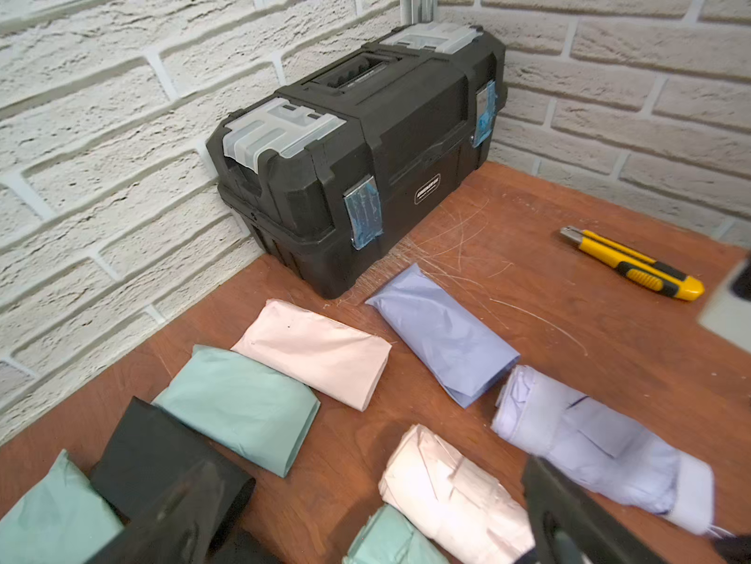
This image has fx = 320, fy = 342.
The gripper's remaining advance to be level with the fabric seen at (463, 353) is 208 millimetres.
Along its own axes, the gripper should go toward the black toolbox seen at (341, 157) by 33 millimetres to the left and 56 millimetres up.
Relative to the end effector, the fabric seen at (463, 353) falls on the right.
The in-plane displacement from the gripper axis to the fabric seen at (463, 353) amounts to 95 millimetres to the right and 118 millimetres down.
